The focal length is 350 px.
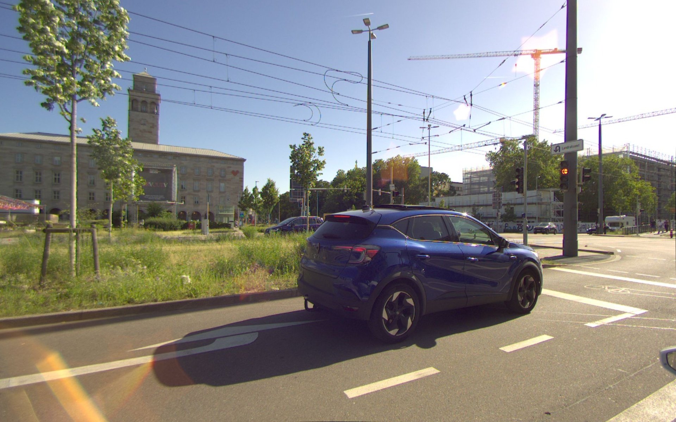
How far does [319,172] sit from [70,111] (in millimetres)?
14968

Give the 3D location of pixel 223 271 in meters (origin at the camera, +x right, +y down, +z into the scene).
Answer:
(-2.44, 1.16, 7.20)

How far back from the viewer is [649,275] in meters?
8.91

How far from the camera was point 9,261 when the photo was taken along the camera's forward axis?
7.00m

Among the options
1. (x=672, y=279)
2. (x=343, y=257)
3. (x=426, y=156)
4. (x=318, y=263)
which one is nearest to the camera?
(x=343, y=257)

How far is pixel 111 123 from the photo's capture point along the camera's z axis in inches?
614

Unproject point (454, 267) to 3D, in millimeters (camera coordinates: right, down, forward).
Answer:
(1493, 687, 4555)

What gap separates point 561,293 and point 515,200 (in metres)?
76.9

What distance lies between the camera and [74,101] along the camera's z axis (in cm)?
622

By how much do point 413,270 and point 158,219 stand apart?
44.7 meters

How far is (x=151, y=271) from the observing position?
6927 millimetres

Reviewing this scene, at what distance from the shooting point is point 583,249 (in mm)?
14670

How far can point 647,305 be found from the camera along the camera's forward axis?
5999 mm

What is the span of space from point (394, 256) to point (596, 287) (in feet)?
18.7

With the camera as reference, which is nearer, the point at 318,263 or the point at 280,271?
the point at 318,263

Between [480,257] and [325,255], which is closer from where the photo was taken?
[325,255]

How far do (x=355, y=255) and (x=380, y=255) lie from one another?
307mm

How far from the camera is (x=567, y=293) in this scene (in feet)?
21.9

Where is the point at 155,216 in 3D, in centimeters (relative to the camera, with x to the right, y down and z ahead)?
(-2316, 40, 4340)

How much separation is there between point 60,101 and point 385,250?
6.09 m

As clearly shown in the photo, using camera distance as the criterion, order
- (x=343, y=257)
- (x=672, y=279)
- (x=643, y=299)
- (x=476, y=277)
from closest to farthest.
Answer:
(x=343, y=257)
(x=476, y=277)
(x=643, y=299)
(x=672, y=279)

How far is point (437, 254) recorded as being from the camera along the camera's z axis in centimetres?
448

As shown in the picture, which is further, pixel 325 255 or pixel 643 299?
pixel 643 299
